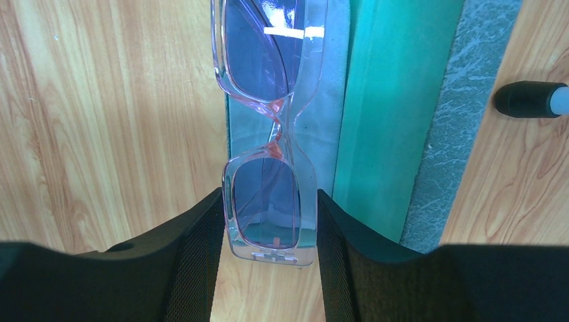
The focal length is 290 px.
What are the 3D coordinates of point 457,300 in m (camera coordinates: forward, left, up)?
(0.033, -0.021, -0.016)

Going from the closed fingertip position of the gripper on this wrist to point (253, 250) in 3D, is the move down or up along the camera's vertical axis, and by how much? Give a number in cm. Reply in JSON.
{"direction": "down", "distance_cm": 2.6}

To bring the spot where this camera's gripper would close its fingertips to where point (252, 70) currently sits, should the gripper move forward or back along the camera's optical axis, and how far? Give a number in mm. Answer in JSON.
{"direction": "back", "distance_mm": 32}

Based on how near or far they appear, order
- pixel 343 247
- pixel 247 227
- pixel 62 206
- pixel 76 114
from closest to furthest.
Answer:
pixel 343 247 → pixel 247 227 → pixel 76 114 → pixel 62 206

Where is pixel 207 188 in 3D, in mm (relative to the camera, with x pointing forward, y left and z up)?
(186, 48, -19)

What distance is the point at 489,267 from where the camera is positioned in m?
0.032

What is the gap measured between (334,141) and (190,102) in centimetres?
8.3

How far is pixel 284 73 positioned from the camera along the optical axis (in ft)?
0.389

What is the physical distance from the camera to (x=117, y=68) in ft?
0.507

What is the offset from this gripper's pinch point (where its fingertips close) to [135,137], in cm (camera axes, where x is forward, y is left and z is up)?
(2.2, 8.1, 3.3)

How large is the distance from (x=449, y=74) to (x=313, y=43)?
6.1cm

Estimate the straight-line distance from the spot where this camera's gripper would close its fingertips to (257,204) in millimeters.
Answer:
14

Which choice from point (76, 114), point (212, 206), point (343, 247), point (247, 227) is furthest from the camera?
point (76, 114)

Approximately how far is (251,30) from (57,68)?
4.58 inches

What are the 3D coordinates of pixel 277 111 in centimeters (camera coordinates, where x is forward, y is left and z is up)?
(12.4, 0.2, 2.1)

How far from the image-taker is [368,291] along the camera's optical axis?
0.180ft

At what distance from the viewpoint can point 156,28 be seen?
0.147 metres

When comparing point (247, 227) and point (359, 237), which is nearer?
point (359, 237)

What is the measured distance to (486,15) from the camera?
0.233ft

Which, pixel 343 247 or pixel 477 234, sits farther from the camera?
pixel 477 234

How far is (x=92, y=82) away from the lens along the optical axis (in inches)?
6.19

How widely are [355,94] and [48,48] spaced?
0.161m

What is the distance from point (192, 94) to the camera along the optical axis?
0.161 m

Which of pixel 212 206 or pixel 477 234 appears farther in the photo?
pixel 477 234

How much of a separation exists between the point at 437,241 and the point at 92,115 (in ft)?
0.603

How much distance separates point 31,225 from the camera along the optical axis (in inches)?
7.71

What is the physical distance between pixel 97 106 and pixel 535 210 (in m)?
0.290
